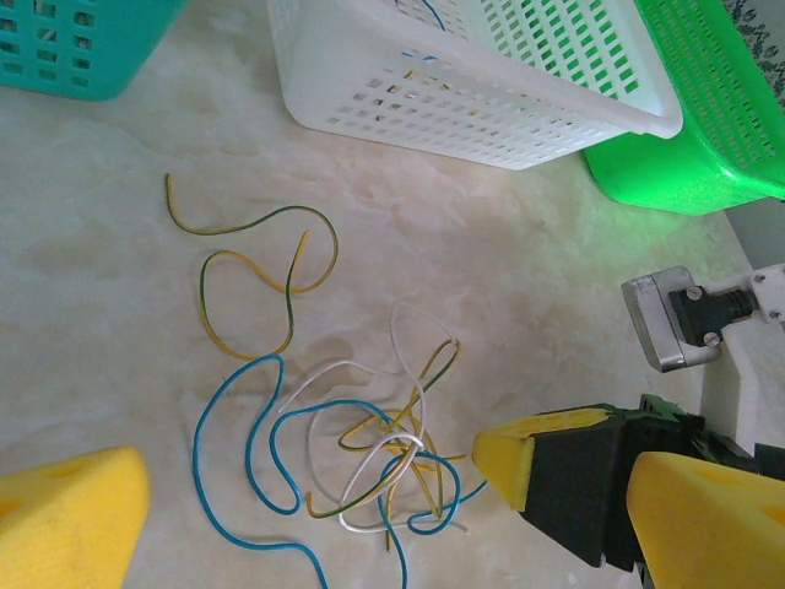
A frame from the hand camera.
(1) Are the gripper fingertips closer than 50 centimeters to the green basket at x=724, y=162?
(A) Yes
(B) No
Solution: A
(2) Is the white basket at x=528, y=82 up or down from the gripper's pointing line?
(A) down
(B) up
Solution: B
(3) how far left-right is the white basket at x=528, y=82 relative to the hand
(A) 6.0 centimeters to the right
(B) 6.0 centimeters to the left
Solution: A
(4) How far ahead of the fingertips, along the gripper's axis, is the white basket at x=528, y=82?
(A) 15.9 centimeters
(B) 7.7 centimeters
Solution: A
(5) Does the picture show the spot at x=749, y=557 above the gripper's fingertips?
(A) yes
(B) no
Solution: B
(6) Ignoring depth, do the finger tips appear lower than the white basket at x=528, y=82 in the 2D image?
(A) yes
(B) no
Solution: A
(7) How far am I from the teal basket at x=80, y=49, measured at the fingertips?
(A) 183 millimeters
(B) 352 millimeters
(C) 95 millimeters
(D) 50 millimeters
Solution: A
